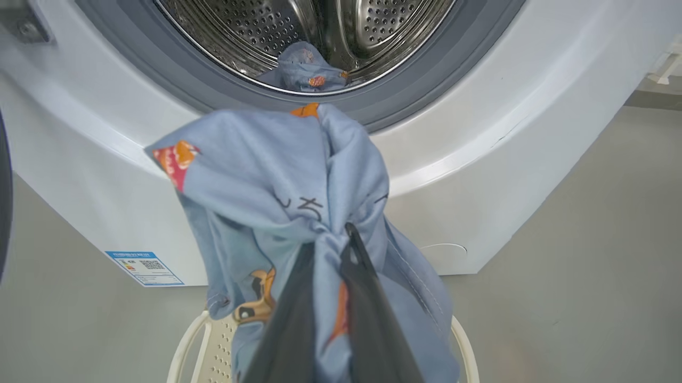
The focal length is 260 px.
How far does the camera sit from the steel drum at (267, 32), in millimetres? Maybe 431 millimetres.
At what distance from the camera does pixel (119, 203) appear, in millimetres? Depth: 254 millimetres.
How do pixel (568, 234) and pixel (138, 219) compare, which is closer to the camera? Pixel (138, 219) is nearer the lens.
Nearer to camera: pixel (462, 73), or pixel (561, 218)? Pixel (462, 73) is in front.
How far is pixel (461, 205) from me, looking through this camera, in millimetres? I'd estimate 296 millimetres.
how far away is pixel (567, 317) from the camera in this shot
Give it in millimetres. That's 408 millimetres.
